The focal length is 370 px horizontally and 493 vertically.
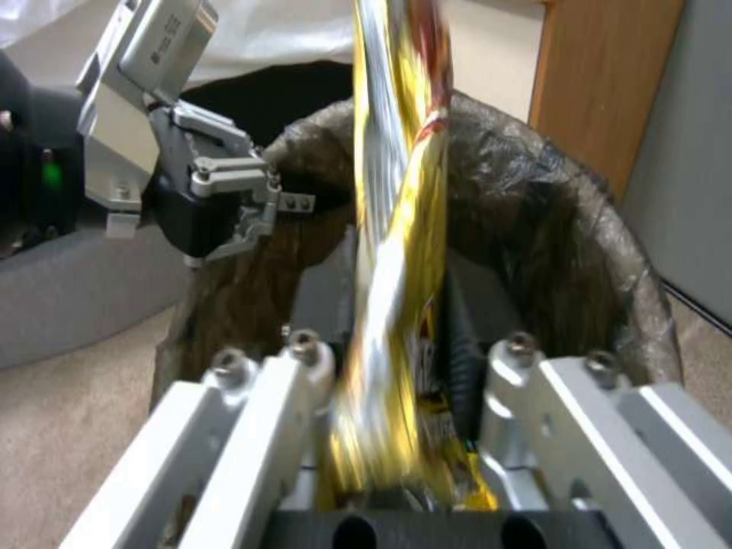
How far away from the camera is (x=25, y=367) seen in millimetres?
757

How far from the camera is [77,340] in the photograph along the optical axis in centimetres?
72.5

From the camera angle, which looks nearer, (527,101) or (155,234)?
(527,101)

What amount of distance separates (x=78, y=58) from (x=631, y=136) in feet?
2.921

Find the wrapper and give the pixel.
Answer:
(397, 229)

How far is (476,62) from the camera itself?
52.8 cm

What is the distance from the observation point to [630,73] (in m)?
0.550

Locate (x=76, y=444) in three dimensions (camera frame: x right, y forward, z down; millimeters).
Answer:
(-506, 639, 220)

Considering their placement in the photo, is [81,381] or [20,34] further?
[81,381]

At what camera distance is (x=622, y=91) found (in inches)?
22.00

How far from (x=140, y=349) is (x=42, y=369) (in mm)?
201

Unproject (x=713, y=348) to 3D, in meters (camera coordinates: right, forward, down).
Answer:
(0.580, 0.612, 0.090)

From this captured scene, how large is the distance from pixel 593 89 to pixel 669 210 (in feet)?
0.923

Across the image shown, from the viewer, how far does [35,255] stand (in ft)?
2.080

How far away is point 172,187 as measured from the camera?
224 millimetres

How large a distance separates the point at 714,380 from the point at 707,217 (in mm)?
199

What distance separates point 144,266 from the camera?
2.401ft
